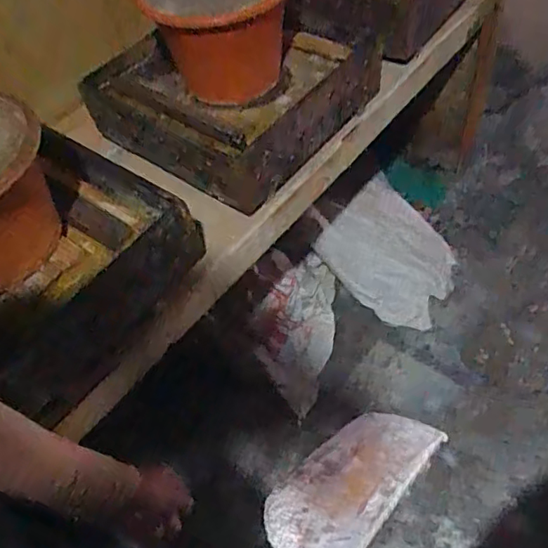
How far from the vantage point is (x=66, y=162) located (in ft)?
3.23

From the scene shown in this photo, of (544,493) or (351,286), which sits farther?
(351,286)

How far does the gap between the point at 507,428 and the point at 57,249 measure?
124.1 centimetres

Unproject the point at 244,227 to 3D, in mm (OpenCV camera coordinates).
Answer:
(-55, -85, 1041)

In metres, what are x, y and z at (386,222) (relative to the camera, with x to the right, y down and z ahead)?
(0.365, -0.168, 1.828)

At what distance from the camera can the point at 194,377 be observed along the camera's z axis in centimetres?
157.1

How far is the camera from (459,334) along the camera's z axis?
5.522 ft

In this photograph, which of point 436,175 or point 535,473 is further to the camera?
point 436,175

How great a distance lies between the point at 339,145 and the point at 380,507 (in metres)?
0.79

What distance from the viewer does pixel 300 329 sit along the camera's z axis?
1700mm

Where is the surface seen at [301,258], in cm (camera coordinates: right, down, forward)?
(8.8, -4.8, 176.9)

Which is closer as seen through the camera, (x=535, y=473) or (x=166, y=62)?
(x=166, y=62)

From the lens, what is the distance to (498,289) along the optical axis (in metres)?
1.76

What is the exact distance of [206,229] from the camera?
3.465 ft

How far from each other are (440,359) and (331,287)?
396mm

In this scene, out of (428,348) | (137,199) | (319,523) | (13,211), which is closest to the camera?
(319,523)

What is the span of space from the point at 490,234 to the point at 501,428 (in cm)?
67.4

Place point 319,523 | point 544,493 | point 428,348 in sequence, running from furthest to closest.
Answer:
1. point 428,348
2. point 544,493
3. point 319,523

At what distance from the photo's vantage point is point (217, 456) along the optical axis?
4.902 feet

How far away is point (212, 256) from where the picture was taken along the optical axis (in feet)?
3.34

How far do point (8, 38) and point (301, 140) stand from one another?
763 millimetres

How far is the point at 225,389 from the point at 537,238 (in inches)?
45.33

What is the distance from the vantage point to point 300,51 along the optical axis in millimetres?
1183
